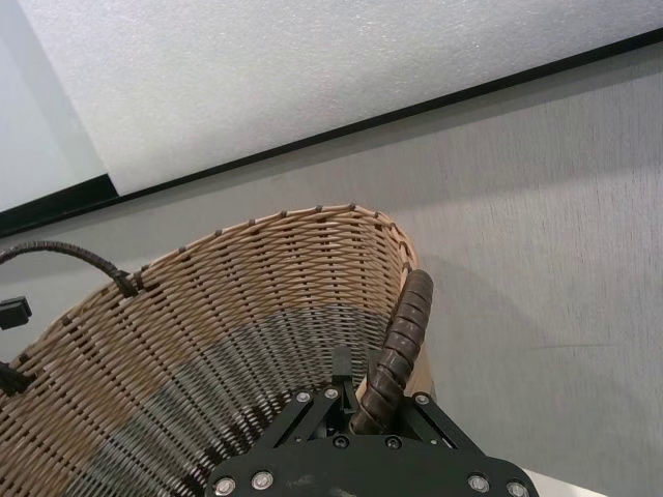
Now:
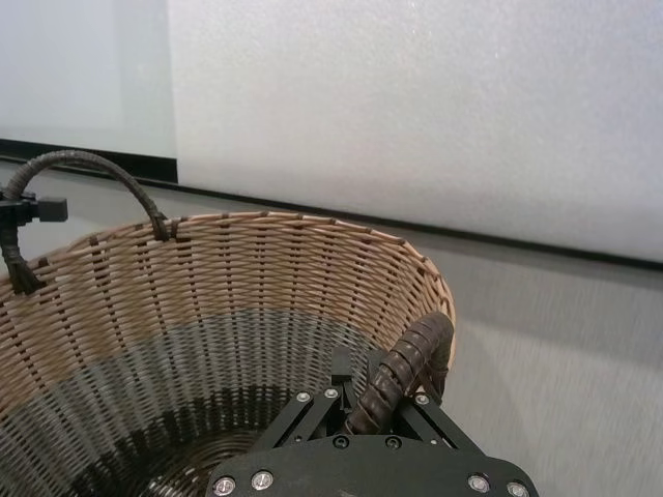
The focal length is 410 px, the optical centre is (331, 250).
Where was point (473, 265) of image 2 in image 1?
[417, 145]
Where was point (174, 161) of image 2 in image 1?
[106, 176]
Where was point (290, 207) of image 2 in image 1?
[227, 169]
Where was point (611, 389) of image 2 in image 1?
[598, 210]
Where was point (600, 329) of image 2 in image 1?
[563, 153]
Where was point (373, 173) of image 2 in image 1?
[285, 96]
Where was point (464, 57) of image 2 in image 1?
out of view
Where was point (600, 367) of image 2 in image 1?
[578, 192]
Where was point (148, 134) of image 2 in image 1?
[73, 161]
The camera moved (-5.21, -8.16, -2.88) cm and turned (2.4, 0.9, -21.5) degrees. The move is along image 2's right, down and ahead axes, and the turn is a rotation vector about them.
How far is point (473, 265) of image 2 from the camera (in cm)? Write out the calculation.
In image 1: (417, 145)
Lens distortion: small
Without the rotation = (417, 145) rotated by (-2.4, -0.9, 21.5) degrees = (439, 200)
Shift in y = 200 - 265 = -65 px
Pixels from centre = 200 - 250 = -50 px
Depth = (focal length * move down - pixels from centre * move ahead) / shift = (410 * (-8.16) - (-50) * (-2.88)) / (-65) = (-3345.6 - 144) / (-65) = -3489.6 / (-65) = 53.7 cm
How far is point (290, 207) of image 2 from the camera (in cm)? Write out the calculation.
In image 1: (227, 169)
Lens distortion: small
Without the rotation = (227, 169) rotated by (-2.4, -0.9, 21.5) degrees = (255, 153)
Shift in y = 153 - 207 = -54 px
Pixels from centre = 153 - 250 = -97 px
Depth = (focal length * move down - pixels from centre * move ahead) / shift = (410 * (-8.16) - (-97) * (-2.88)) / (-54) = (-3345.6 - 279.36) / (-54) = -3624.96 / (-54) = 67.1 cm
